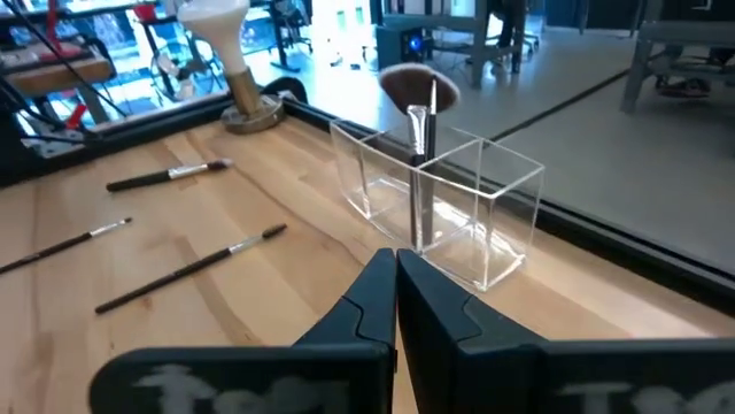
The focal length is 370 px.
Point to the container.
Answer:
[447,207]

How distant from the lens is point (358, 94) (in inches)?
130.75

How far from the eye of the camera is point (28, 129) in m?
0.509

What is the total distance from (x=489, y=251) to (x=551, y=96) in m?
3.013

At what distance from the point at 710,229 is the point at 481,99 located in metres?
1.784

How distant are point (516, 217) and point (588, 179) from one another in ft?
6.116

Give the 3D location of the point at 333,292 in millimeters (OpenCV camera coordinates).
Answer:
(-23, 64, 273)

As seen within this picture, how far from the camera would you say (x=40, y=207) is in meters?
0.431

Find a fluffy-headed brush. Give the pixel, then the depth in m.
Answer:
(404, 85), 0.310 m

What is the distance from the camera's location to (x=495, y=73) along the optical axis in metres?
3.472

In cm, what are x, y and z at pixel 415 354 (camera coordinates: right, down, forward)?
(1.1, 3.4, 8.4)

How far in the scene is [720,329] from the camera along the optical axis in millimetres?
216

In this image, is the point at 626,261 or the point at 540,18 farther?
the point at 540,18

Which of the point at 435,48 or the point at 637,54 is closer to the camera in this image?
the point at 637,54

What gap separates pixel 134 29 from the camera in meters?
3.314

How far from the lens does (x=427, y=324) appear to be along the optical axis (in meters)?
0.074

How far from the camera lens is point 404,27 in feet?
10.810

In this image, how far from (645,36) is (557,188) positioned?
1155 mm

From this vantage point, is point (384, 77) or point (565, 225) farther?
point (384, 77)
